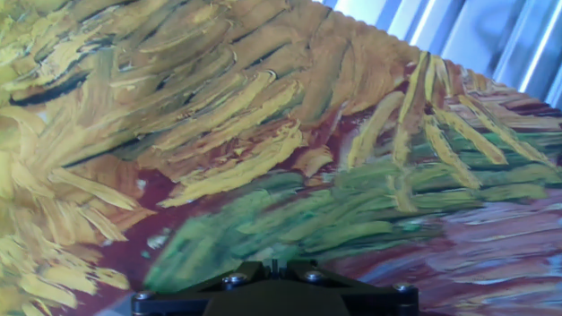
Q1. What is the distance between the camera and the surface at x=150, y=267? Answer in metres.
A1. 0.272 m

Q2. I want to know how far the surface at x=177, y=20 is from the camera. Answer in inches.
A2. 10.8 in

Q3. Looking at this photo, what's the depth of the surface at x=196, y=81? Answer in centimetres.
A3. 27.5 cm

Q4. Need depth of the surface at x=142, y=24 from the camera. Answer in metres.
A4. 0.274 m

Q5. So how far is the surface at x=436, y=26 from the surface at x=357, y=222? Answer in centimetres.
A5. 14.3 cm

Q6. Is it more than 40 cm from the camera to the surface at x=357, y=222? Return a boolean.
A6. False

